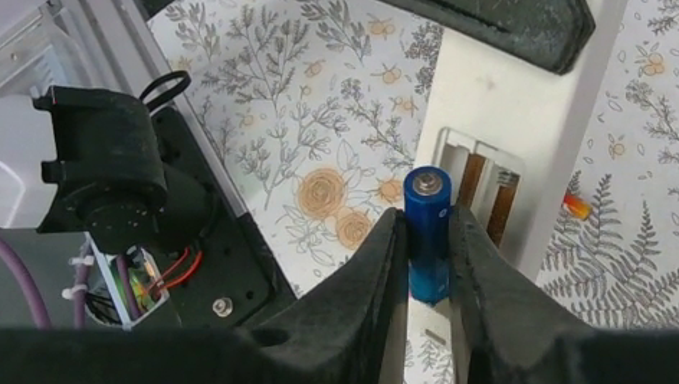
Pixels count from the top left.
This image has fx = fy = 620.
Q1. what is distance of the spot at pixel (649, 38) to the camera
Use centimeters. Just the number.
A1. 41

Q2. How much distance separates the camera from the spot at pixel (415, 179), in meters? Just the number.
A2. 0.13

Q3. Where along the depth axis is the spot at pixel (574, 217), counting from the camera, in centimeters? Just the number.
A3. 40

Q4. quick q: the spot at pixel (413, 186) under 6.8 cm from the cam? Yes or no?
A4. no

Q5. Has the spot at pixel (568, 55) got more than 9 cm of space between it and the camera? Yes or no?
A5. yes

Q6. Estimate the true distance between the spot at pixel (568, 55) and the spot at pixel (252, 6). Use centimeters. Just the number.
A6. 48

